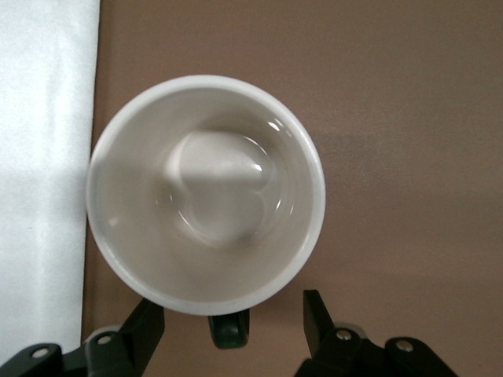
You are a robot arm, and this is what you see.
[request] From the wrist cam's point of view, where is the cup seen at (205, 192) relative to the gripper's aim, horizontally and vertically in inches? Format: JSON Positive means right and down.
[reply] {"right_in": -0.8, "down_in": -2.1}
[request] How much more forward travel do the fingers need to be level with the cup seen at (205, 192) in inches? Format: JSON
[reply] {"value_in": 1.8}
